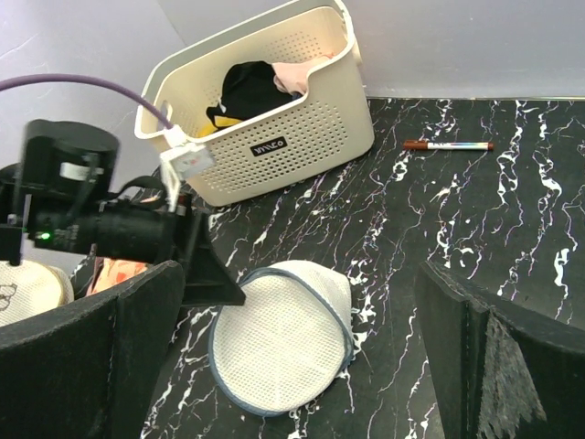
The camera is separated from the spot at 134,320 by 11 centimeters.
How much farther the bag at 297,270 is than the spot at 84,396 from the camera: 38 centimeters.
The spot at 236,145 sits 62 centimeters from the camera.
Along the depth axis, the spot at 296,194 lies beyond the spot at 567,211 by 21 centimeters.
The scene depth at the spot at 399,18 is 65 centimeters.
Between the bag at 297,270 and the spot at 134,320, the distance is 37 centimeters.
From where the picture was taken, the spot at 64,53 is about 77 centimeters away.
